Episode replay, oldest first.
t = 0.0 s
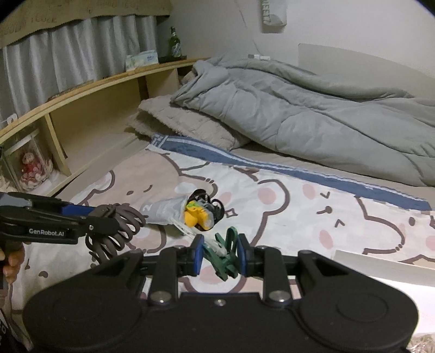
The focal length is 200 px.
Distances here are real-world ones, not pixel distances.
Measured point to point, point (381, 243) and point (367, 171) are 0.287 m apart.
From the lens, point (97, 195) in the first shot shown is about 0.500 m away.
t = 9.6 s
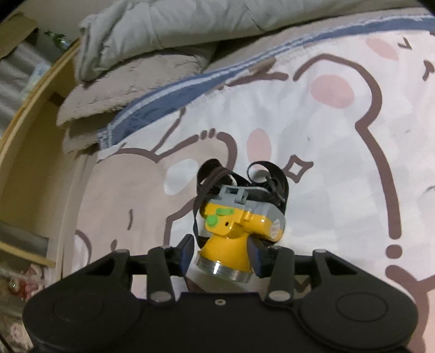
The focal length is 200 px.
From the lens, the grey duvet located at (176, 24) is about 0.287 m away.
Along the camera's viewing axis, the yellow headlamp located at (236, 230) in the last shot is 0.158 m out.
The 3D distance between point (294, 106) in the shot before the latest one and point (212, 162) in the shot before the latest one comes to 0.367 m.
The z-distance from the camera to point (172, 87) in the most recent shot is 0.335 m.
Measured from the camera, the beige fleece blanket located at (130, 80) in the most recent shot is 0.343 m away.
